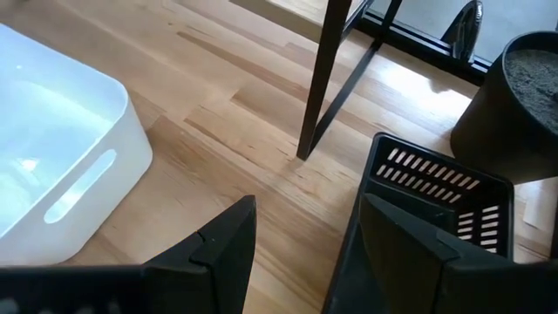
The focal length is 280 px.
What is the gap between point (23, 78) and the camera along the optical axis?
280 millimetres

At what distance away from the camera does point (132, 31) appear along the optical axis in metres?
0.334

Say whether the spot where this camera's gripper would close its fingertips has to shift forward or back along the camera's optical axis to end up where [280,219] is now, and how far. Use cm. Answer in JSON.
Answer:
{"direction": "forward", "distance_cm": 13.7}

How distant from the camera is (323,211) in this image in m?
0.252

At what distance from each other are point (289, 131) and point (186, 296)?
247mm

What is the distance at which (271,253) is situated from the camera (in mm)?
233

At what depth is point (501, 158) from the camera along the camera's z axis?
238mm

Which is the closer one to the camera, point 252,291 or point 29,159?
point 252,291

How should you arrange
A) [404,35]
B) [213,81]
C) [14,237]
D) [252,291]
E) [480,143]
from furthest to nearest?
[404,35]
[213,81]
[480,143]
[252,291]
[14,237]

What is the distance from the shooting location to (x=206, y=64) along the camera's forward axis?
319mm

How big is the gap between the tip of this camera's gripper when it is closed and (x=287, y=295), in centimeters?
14.1

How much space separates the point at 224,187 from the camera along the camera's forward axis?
10.04 inches

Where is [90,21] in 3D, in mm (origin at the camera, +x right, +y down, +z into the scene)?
(-238, -165, 337)

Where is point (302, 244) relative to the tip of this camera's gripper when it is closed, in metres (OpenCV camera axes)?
(0.002, 0.053, 0.129)

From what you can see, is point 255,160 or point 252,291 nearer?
point 252,291

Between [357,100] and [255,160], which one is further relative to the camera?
[357,100]

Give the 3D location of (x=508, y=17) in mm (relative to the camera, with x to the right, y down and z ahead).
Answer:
(302, -193, 385)

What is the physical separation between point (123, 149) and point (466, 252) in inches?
8.65

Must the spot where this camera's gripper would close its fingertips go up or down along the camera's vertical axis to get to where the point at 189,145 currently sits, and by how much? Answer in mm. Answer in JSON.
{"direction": "up", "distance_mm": 32}

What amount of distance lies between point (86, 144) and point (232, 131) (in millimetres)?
135

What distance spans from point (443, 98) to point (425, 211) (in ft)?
0.474

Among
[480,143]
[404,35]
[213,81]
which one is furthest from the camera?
[404,35]

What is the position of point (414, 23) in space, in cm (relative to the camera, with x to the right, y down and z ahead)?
(16.9, -18.0, 37.6)

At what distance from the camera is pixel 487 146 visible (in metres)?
0.244

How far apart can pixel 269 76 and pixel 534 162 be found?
25.3 cm

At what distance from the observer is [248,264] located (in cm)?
9.0

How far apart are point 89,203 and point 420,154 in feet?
0.845
